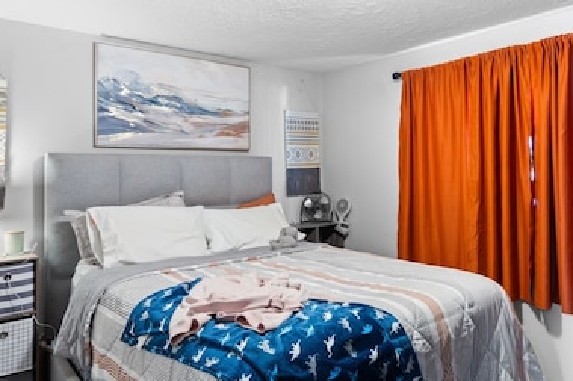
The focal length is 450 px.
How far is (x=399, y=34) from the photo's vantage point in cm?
326

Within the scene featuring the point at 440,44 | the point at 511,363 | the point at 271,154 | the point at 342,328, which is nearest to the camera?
the point at 342,328

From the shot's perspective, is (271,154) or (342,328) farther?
(271,154)

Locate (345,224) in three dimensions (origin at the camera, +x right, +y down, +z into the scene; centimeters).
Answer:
(58, 32, 436)

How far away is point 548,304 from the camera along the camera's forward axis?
2.79 m

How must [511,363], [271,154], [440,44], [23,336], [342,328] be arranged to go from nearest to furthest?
1. [342,328]
2. [511,363]
3. [23,336]
4. [440,44]
5. [271,154]

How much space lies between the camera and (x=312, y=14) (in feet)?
9.38

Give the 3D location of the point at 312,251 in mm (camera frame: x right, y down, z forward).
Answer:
(181, 409, 3088)

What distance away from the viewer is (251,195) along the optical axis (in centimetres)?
399

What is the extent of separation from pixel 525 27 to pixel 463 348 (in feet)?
7.30

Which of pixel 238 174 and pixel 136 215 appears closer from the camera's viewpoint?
pixel 136 215

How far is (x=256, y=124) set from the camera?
4.16 m

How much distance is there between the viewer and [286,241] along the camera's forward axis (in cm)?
321

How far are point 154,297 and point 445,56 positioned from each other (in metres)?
2.77

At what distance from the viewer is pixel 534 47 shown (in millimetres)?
2824

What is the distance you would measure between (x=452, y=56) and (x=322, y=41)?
102cm

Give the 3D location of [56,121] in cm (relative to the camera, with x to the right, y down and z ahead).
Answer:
(-158, -48, 319)

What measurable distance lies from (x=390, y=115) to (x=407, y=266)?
1.75m

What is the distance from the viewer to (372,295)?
196cm

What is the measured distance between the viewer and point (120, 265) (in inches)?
107

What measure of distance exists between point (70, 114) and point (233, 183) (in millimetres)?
1329

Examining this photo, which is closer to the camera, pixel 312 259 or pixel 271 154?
pixel 312 259

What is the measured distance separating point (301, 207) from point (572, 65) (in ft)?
8.38
